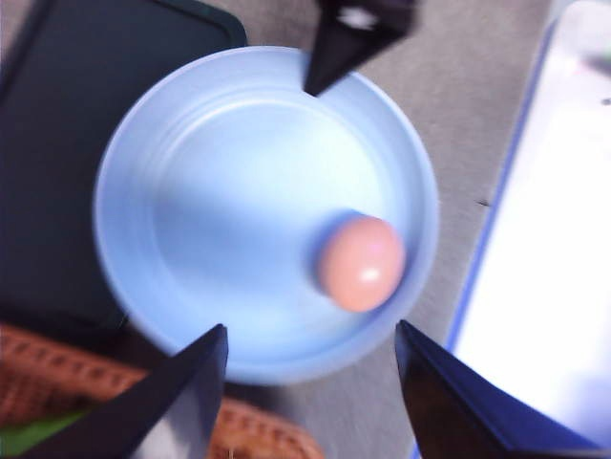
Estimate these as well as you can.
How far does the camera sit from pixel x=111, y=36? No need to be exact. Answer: 33 cm
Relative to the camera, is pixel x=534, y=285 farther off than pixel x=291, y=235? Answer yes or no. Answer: yes
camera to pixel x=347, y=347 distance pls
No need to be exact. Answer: 24 cm
